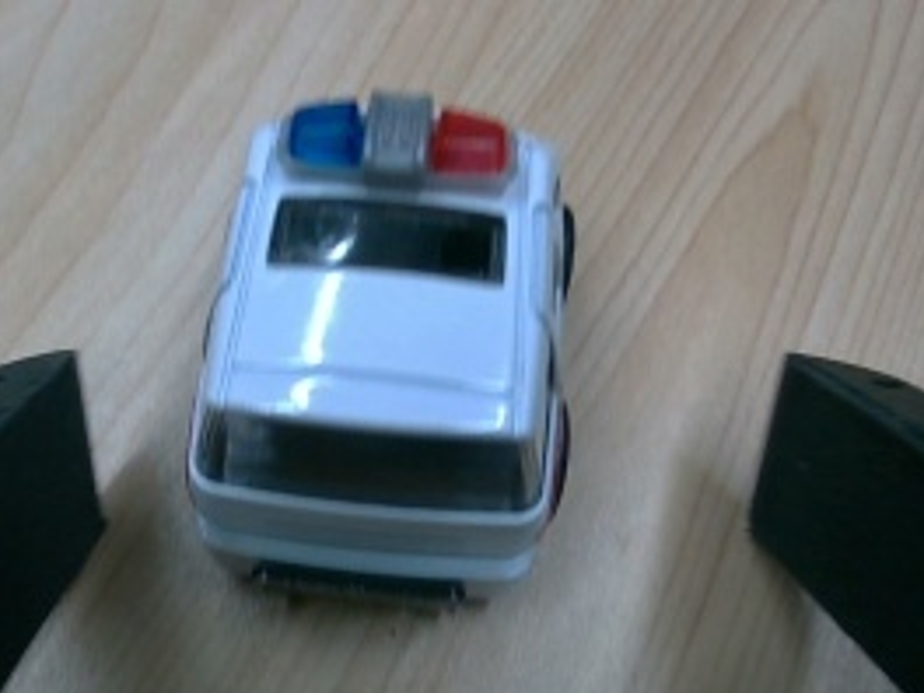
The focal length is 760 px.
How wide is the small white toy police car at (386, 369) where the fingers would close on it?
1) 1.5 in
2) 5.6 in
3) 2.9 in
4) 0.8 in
1

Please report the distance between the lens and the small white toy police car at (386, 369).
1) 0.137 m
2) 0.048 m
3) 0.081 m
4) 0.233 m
3

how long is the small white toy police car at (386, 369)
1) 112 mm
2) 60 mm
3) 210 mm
2

